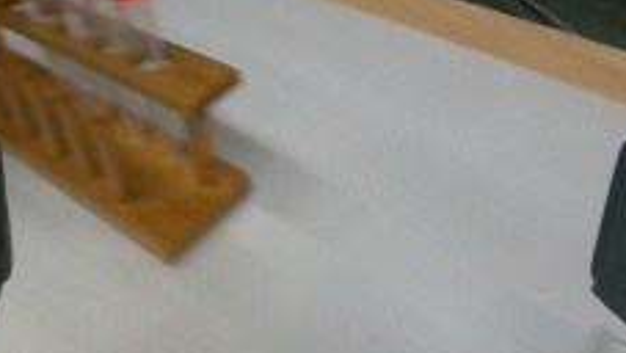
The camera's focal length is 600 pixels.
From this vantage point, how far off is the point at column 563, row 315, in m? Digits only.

0.296

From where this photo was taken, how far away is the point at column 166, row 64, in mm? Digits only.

295

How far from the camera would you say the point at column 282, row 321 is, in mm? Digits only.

290

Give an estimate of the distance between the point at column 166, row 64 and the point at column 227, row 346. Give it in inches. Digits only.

5.5

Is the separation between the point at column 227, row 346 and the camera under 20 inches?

yes

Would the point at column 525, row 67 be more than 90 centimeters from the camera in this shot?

no

